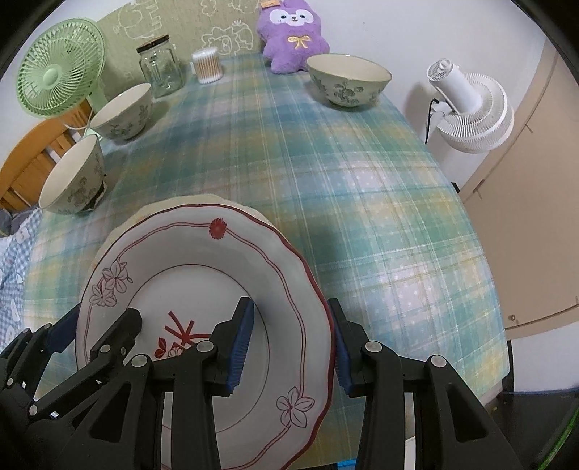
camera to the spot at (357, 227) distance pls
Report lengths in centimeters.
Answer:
about 19.6 cm
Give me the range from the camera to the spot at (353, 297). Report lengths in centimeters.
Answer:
about 17.1 cm
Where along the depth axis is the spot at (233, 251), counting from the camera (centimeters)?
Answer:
about 12.5 cm
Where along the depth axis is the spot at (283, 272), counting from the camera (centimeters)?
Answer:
about 10.9 cm
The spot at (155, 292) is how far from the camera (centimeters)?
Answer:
about 13.3 cm
